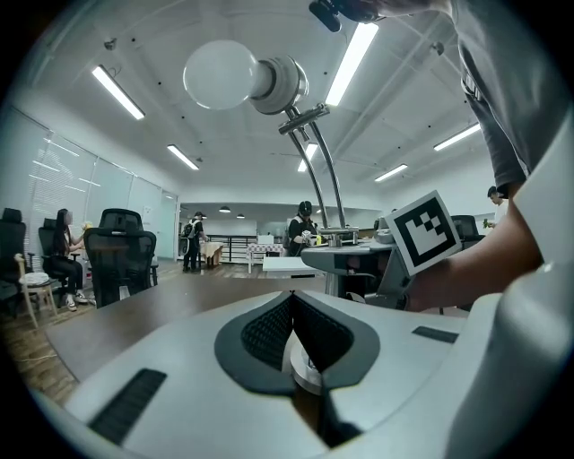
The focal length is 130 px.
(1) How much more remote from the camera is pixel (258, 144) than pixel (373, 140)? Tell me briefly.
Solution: I'd say 0.8 m.
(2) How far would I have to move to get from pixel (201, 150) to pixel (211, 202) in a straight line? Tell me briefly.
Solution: Roughly 1.7 m in a straight line.
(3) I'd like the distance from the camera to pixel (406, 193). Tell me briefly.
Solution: Around 3.9 m.
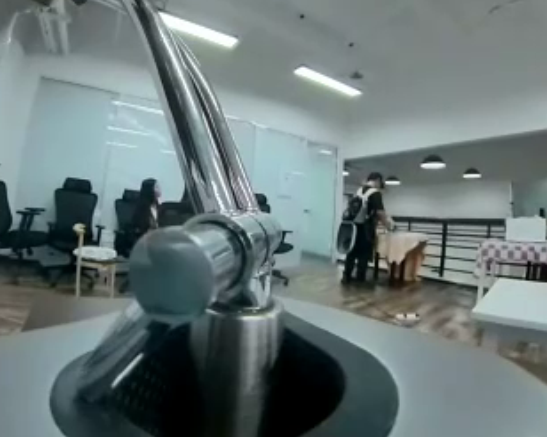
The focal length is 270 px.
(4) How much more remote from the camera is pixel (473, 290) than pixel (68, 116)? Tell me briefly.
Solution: I'd say 0.8 m.
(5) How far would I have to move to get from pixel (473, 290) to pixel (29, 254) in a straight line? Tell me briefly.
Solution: Roughly 5.5 m in a straight line.
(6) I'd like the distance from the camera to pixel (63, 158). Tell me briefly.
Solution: Around 2.6 m.
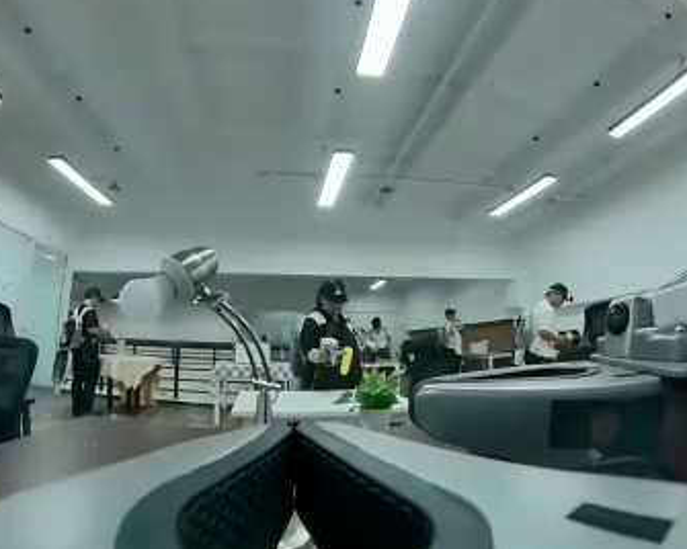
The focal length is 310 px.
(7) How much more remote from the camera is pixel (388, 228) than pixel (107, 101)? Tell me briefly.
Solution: I'd say 2.7 m.
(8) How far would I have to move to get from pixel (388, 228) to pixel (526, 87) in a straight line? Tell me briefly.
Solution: Roughly 3.0 m in a straight line.
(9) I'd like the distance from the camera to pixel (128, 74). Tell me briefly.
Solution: Around 2.3 m.
